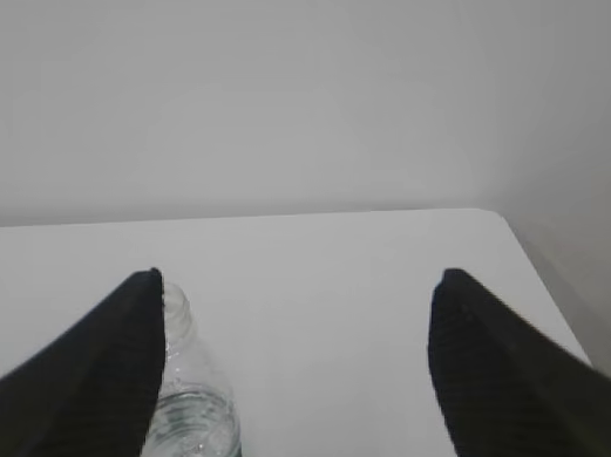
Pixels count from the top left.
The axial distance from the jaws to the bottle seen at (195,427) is 99 millimeters.
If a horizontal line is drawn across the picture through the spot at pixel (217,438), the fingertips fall above it.
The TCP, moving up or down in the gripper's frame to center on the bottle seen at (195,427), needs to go 148 millimeters down.
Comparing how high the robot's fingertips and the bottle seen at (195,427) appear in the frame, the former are higher.
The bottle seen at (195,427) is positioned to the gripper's left.
